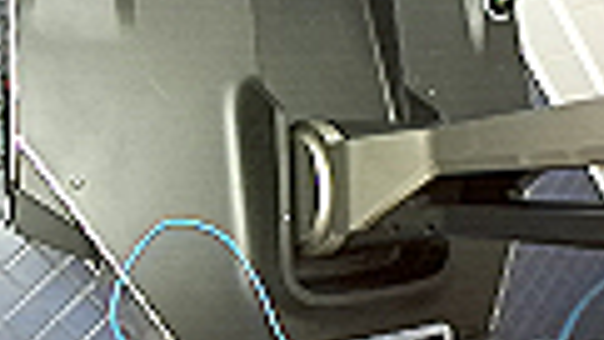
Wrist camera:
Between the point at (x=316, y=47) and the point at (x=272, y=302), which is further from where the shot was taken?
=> The point at (x=316, y=47).
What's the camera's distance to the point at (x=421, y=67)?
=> 57.6 cm.
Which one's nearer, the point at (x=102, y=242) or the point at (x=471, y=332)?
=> The point at (x=102, y=242).
